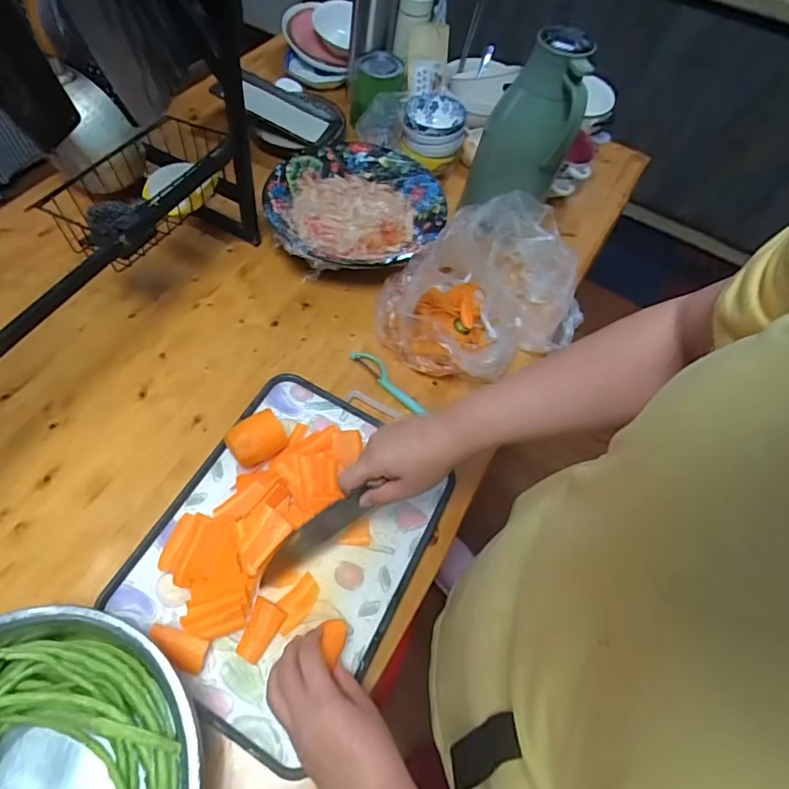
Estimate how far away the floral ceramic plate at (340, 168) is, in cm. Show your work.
Opposite edges: (262, 208), (448, 210)
Real size ≈ 31.2 cm
Apparent size = √((448 − 262)² + (210 − 208)²) = 186 px
Focal length ≈ 510 px
Distance from the camera = focal length × real size / apparent size = 510 × 31.2 / 186 = 85.5 cm
